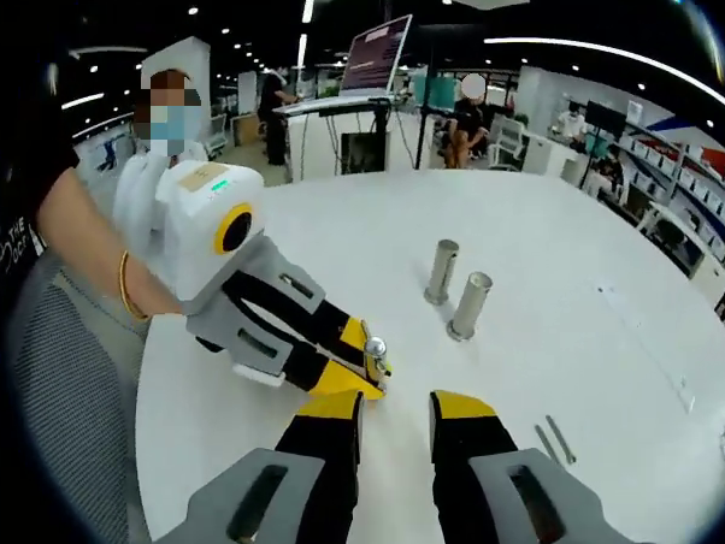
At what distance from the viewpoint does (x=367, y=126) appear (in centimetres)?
177.7

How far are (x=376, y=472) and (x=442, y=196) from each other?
0.451 m

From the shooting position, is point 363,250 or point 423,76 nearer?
point 363,250

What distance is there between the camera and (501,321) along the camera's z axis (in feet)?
0.731

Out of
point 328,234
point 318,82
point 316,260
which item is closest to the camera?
point 316,260

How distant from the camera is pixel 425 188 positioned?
49.0 cm

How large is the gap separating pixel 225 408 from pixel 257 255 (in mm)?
123

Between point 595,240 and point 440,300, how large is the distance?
1.444ft

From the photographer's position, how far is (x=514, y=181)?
592 millimetres

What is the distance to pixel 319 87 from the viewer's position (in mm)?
3656

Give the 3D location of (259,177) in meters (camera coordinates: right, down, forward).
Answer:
(-0.052, -0.047, 0.114)

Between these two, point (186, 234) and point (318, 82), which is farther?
point (318, 82)

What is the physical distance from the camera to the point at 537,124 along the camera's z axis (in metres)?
3.739

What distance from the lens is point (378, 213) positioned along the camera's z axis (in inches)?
15.54

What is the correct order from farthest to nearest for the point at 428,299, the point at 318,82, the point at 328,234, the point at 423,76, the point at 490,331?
1. the point at 318,82
2. the point at 423,76
3. the point at 328,234
4. the point at 428,299
5. the point at 490,331

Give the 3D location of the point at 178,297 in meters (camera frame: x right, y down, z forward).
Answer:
(-0.091, 0.012, 0.102)

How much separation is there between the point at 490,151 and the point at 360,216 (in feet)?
7.700

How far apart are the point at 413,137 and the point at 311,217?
72.20 inches

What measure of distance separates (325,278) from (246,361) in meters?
0.160

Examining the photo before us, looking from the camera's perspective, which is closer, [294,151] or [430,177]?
[430,177]

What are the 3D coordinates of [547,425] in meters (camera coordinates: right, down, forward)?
(0.144, 0.122, 0.135)

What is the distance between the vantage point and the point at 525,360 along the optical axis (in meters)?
0.186

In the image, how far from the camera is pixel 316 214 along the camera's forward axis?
39.3cm
